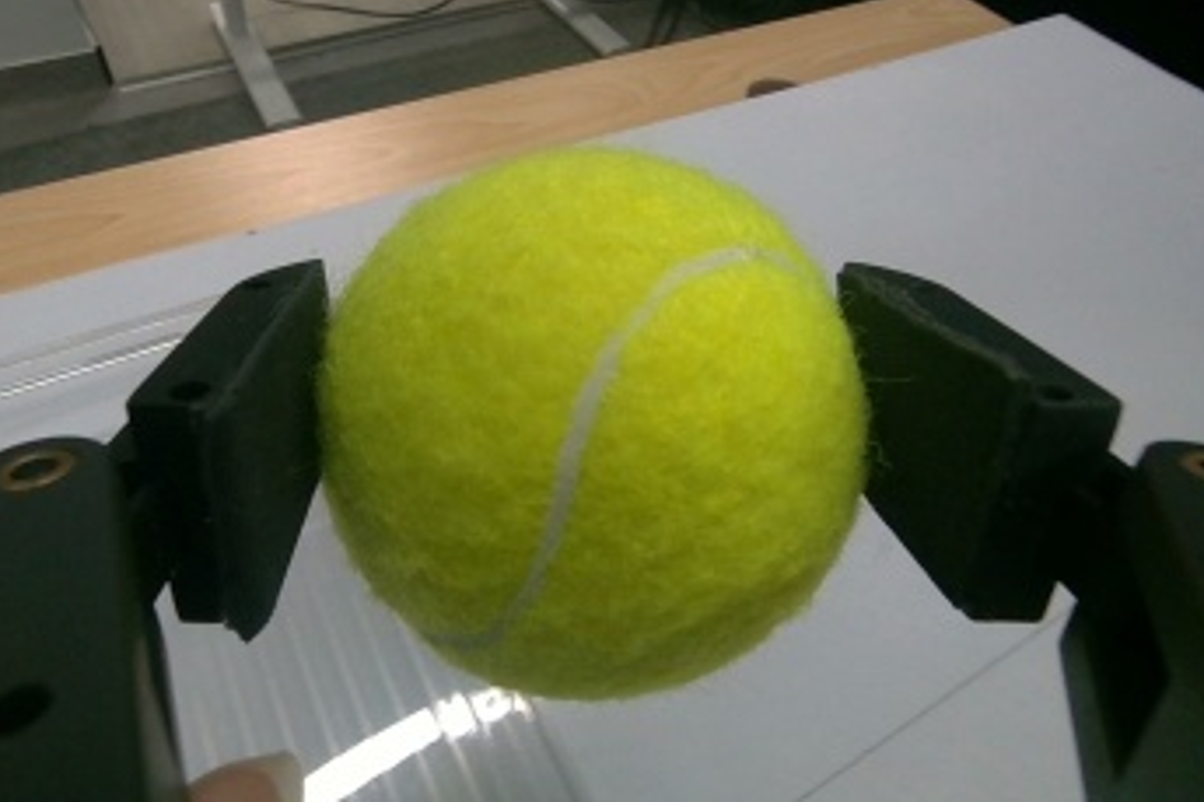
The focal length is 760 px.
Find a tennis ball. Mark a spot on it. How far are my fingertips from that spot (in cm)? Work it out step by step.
Where the fingertips would meet: at (565, 349), depth: about 10.8 cm
Tennis ball: at (596, 408), depth: about 7.6 cm
Ahead = object depth - fingertip depth = 7.6 - 10.8 = -3.2 cm
Right of the fingertips: about 0.2 cm
Down from the fingertips: about 0.7 cm
Distance = sqrt(ahead^2 + right^2 + down^2) = sqrt((-3.2)^2 + 0.2^2 + 0.7^2) = 3.3 cm
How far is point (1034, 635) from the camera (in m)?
0.255
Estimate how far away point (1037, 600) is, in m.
0.082
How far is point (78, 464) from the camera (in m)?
0.073
